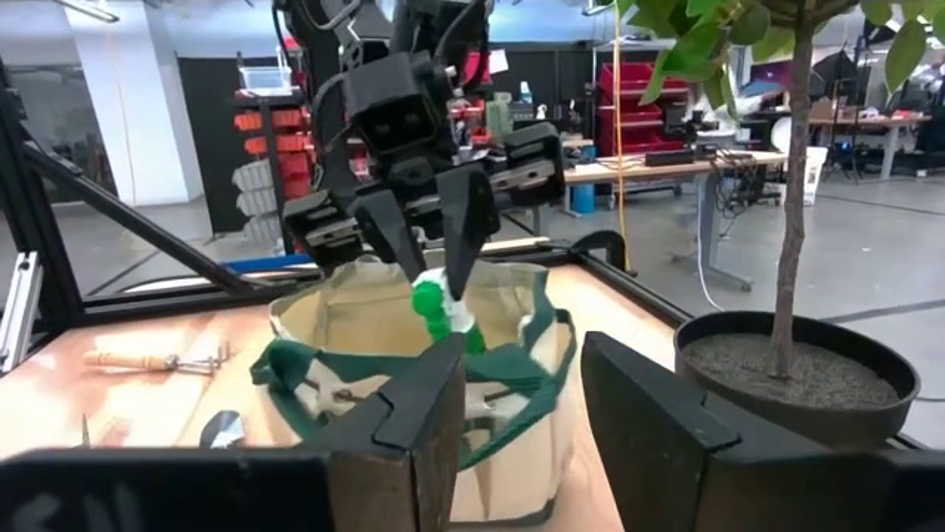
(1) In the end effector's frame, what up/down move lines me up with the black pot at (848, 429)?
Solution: 9.9 cm down
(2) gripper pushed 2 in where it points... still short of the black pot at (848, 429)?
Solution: Yes
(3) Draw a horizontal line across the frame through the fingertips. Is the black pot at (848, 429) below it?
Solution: Yes
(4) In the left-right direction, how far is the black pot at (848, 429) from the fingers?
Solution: 17.1 cm to the right
